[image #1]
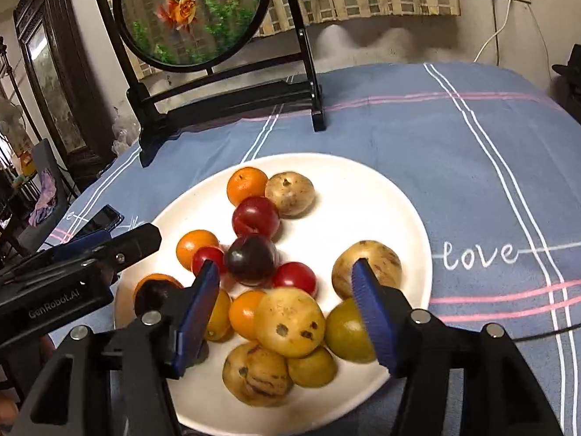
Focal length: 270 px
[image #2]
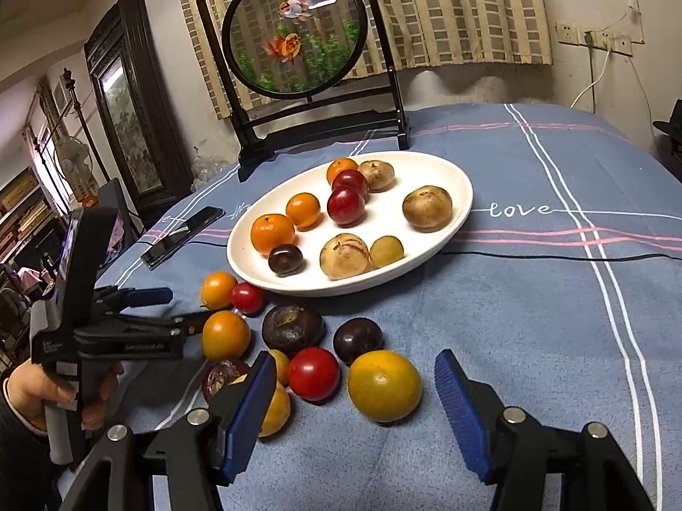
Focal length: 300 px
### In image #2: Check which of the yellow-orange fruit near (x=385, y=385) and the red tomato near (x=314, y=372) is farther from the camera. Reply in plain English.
That's the red tomato.

